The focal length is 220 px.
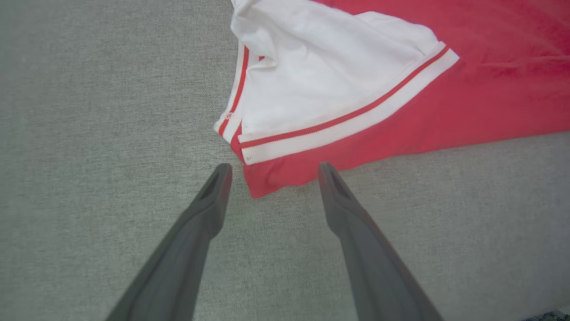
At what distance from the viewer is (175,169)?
14.2 centimetres

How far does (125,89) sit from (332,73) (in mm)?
146

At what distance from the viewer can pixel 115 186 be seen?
13.8cm

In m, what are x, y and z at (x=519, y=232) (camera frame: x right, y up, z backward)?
(0.174, -0.060, -0.153)

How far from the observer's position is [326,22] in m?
0.135

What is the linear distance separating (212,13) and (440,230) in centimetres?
23.4

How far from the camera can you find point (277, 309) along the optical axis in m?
0.135

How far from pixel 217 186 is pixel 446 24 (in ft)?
0.720

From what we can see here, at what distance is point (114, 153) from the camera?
0.142 metres

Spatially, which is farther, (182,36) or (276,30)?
(182,36)

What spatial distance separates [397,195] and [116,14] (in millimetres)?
257

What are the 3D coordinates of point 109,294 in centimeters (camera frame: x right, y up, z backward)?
(-10.8, -8.8, -12.8)

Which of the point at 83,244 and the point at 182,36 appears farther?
the point at 182,36

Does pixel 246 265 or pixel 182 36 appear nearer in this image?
pixel 246 265

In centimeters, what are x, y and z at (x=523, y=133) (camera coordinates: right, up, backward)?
(18.2, 1.4, -15.8)

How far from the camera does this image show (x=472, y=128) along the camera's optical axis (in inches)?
6.02

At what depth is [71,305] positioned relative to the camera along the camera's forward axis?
125 mm

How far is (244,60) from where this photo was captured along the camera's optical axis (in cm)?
15.7

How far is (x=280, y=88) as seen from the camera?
0.472 ft

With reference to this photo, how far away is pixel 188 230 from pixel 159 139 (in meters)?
0.099

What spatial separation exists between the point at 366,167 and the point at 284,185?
58mm
